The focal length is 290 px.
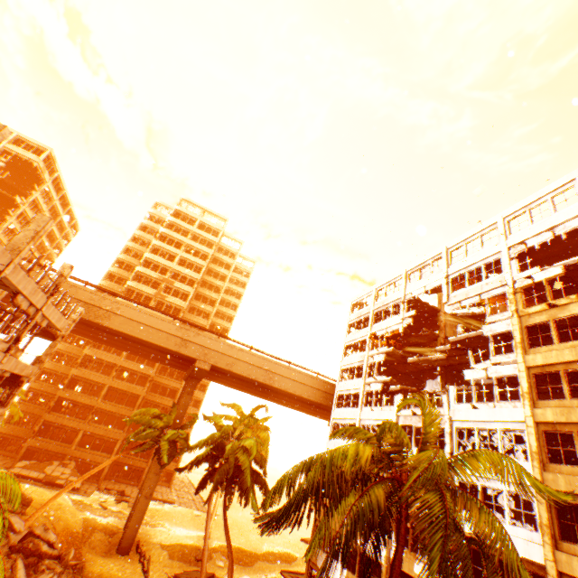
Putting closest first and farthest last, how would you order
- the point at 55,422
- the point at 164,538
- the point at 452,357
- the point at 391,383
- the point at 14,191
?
1. the point at 452,357
2. the point at 391,383
3. the point at 164,538
4. the point at 55,422
5. the point at 14,191

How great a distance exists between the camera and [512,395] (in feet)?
71.4

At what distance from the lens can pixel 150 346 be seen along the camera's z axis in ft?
109

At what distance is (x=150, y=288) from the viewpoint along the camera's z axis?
161 ft

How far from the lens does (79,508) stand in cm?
2980

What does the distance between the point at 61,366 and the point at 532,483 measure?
55.6m

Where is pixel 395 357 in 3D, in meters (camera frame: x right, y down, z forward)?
(10.70, 6.88, 29.14)

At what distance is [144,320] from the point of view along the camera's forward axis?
30.4 meters

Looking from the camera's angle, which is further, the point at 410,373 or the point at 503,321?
the point at 410,373

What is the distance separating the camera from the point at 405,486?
21.0 feet

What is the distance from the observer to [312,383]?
117 feet

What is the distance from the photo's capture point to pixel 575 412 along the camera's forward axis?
14.0 metres

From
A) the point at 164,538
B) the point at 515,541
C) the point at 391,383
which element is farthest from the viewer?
the point at 164,538

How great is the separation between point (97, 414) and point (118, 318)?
111 feet

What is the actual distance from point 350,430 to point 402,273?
24.3 m

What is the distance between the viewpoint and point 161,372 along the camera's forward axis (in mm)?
58312

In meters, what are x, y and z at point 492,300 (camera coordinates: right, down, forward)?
(15.77, 0.87, 22.38)

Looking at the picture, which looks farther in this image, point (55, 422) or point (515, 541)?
point (55, 422)

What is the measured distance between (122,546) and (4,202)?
180ft

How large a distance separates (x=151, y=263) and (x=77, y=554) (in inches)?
1579

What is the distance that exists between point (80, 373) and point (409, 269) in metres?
45.5

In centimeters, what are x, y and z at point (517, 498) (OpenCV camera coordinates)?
(1531, 1404, 1941)
